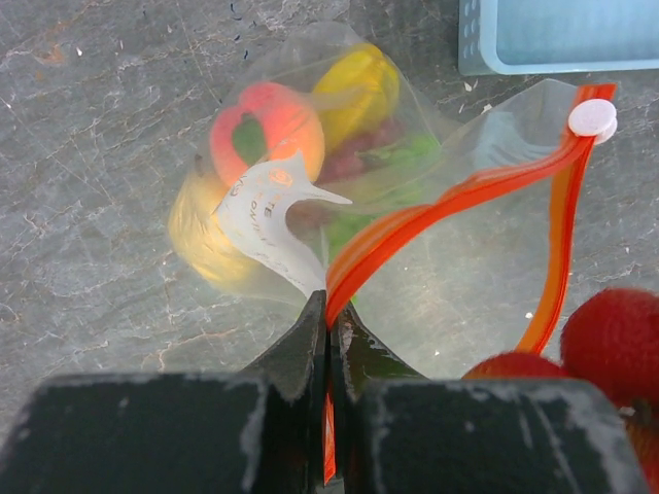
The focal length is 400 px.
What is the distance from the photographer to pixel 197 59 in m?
0.316

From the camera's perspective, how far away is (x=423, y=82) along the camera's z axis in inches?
13.03

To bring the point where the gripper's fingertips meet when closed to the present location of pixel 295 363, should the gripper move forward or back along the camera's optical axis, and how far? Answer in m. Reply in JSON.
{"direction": "back", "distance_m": 0.066}

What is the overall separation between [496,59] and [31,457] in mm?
286

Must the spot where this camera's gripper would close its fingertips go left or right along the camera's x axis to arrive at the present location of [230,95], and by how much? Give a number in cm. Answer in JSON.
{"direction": "left", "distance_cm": 8.3}

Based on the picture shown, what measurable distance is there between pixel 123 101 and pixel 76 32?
5.7cm

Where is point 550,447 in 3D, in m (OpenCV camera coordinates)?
(0.016, 0.015, 0.030)

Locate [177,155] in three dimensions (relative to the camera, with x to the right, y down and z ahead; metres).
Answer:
(-0.132, -0.076, 0.335)

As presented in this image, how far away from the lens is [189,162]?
1.106 ft

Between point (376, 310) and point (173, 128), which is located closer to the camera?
point (173, 128)

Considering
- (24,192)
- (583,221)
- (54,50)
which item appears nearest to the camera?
(54,50)

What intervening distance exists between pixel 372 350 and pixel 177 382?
0.203 ft

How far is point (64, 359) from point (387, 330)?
31.1 centimetres

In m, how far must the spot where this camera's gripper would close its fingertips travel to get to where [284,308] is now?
0.236

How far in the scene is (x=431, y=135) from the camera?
1.124ft

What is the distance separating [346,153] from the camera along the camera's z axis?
319 mm

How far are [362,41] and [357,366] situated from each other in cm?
30.4

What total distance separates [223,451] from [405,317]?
36.9cm

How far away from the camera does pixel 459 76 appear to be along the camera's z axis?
0.332 m

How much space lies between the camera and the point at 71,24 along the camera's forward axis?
11.98 inches

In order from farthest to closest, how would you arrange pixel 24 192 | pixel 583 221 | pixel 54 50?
pixel 583 221, pixel 24 192, pixel 54 50

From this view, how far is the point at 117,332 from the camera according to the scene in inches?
14.80

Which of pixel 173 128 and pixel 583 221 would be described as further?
pixel 583 221

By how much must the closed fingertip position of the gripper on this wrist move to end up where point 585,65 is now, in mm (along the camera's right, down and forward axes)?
(162, -135, 105)

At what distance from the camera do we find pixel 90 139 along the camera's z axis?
0.327 m

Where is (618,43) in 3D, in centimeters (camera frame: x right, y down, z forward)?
(23.3, -16.7, 32.8)

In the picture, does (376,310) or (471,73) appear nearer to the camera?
(471,73)
